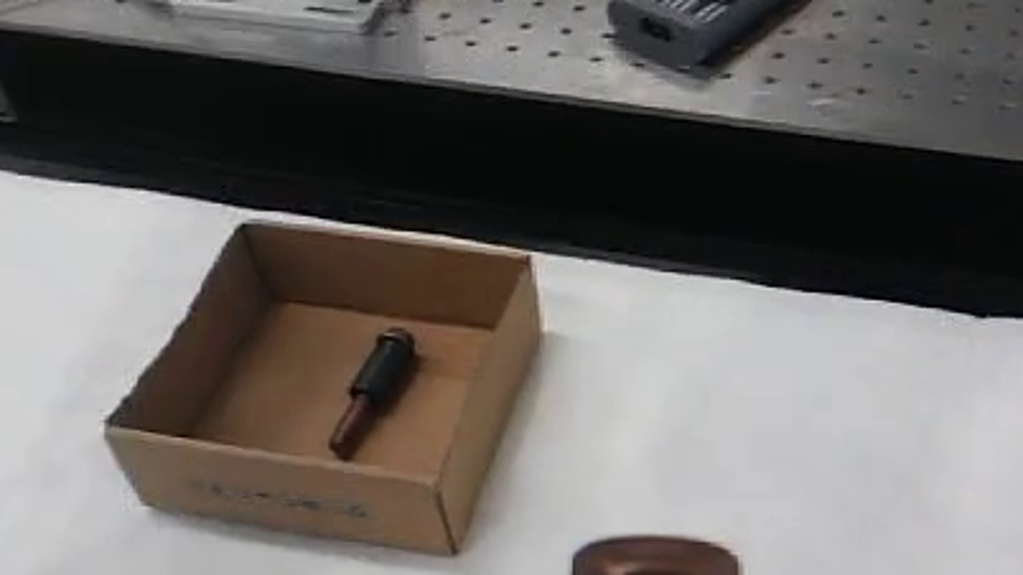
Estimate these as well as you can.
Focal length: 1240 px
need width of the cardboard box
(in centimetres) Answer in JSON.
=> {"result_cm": 15.9}
